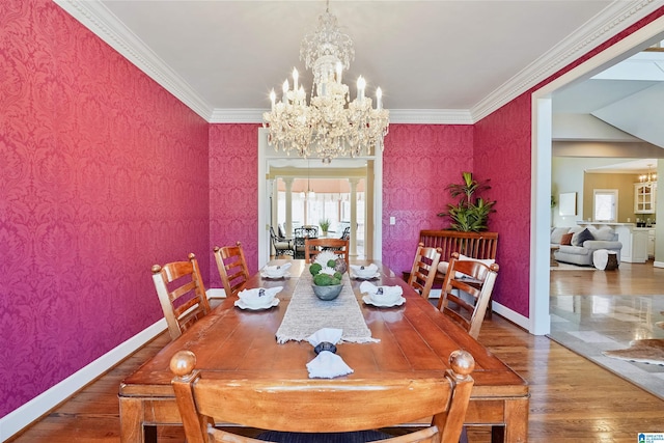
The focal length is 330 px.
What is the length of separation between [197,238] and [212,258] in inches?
21.0

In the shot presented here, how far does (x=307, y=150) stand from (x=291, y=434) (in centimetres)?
222

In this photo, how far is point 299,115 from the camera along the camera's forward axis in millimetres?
2463

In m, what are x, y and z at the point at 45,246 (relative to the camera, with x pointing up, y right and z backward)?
(-0.14, -1.67, -1.90)

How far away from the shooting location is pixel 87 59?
2264mm

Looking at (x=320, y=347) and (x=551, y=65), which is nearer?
(x=320, y=347)

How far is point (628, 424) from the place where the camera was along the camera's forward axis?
5.95 ft

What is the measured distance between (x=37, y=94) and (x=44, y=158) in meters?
0.35

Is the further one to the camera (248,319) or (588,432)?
(588,432)

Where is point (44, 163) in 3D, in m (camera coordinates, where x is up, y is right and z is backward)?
(0.34, -1.67, -1.90)

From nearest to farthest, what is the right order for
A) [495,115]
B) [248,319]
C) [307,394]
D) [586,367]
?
[307,394] → [248,319] → [586,367] → [495,115]

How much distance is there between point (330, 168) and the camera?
9523 millimetres

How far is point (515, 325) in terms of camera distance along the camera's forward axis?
3.52 metres

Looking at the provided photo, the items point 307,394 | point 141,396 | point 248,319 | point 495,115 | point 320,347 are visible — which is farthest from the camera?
point 495,115

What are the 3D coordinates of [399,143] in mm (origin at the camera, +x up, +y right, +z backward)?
(1086, 949, -4562)

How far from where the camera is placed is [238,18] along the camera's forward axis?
238 centimetres

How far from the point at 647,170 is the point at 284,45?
1303 centimetres

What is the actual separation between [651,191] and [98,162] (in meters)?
14.0

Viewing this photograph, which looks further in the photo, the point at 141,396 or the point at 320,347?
the point at 320,347

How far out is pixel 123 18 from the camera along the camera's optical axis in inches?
93.9

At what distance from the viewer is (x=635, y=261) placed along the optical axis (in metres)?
8.22

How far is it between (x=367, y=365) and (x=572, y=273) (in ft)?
24.6

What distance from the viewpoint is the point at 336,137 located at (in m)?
2.71
